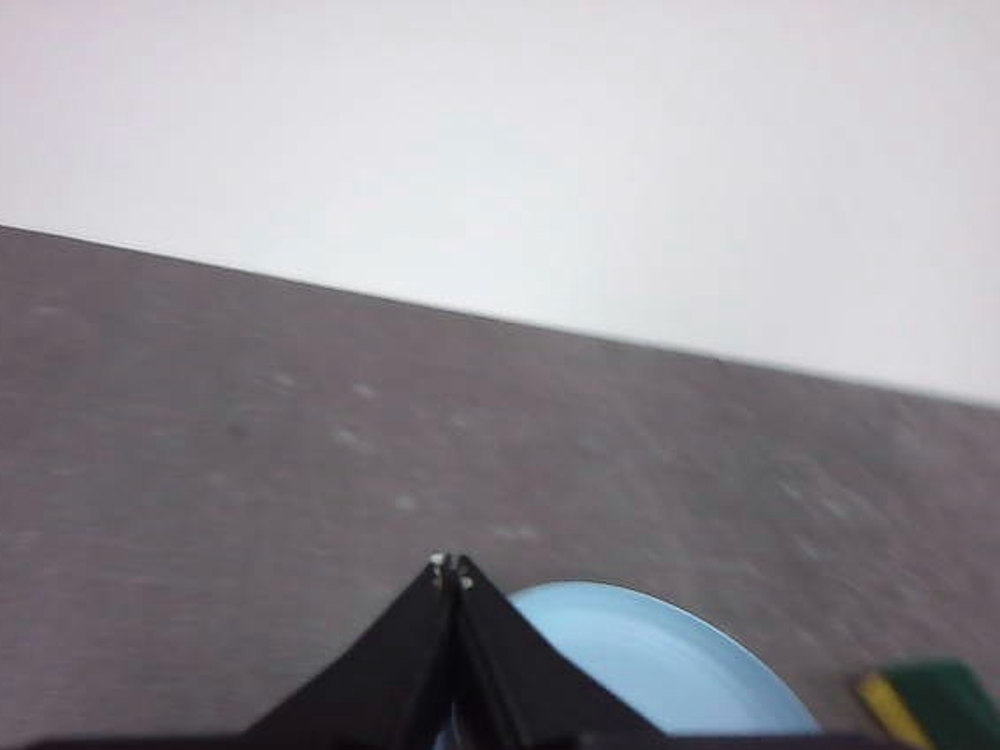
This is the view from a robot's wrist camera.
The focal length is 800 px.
Using the gripper's own axes, the move from the fingertips to the plate at pixel <649, 659> is twelve centimetres to the right, twenty-two centimetres down and twenty-eight centimetres forward.
